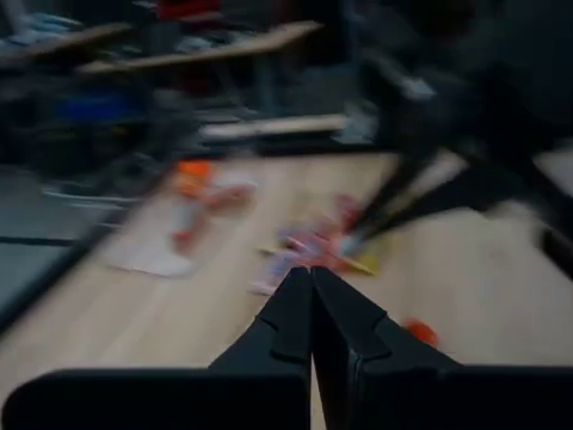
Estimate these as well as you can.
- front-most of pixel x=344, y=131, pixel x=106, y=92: Pixel x=344, y=131
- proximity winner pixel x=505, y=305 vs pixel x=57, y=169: Pixel x=505, y=305
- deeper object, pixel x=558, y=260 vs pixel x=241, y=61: Pixel x=241, y=61
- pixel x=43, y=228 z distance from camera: 241 cm
